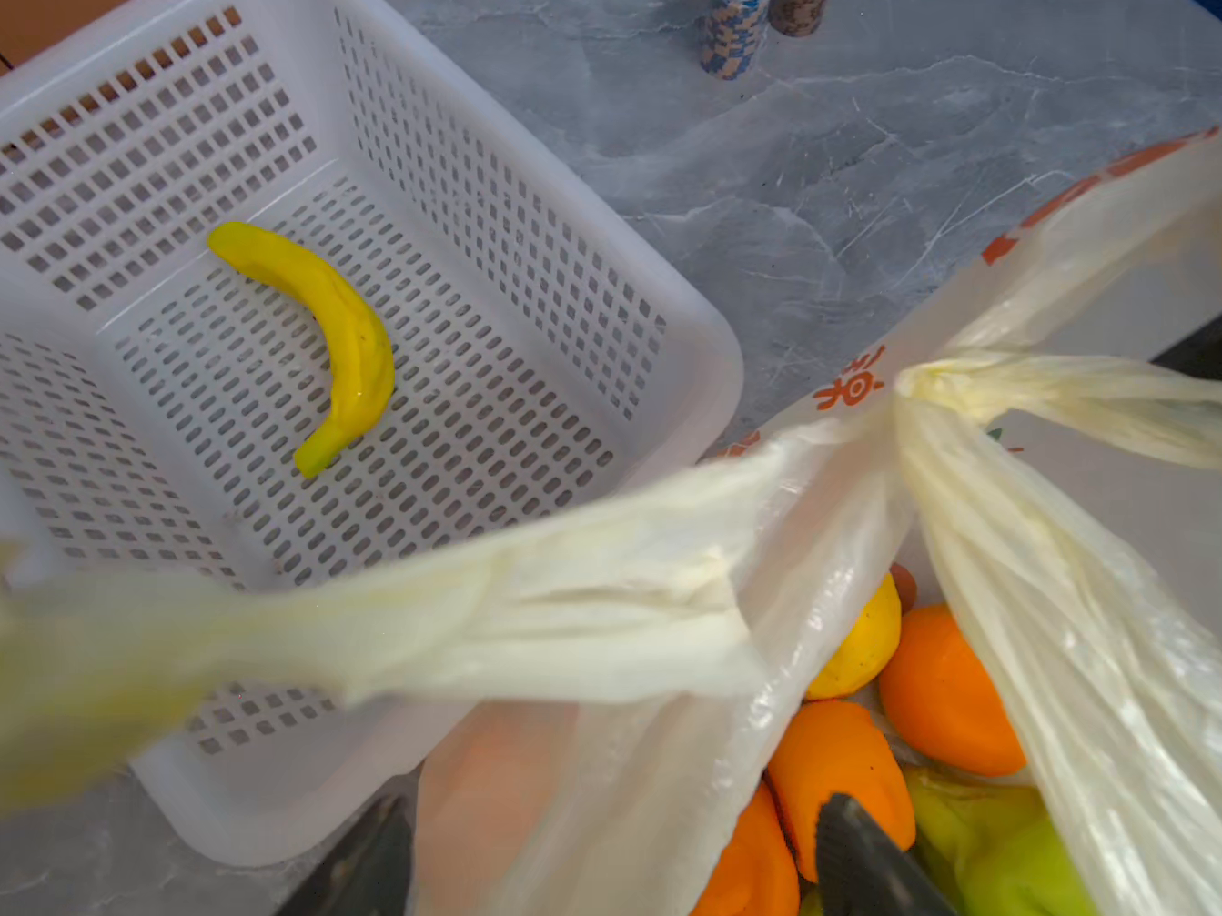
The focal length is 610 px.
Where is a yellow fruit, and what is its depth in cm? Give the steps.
Location: (870, 642)
Opposite edges: (832, 697), (899, 600)
Apparent size = sqrt((899 - 832)^2 + (697 - 600)^2) = 118 px
True size ≈ 5.1 cm
Distance = focal length * true size / apparent size = 610 * 5.1 / 118 = 26.4 cm
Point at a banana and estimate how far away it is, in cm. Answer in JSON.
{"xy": [264, 256], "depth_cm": 33.9}
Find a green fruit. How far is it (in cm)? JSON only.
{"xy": [992, 847], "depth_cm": 25.1}
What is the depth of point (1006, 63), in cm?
44.3
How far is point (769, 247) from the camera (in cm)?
39.4
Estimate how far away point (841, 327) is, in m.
0.379
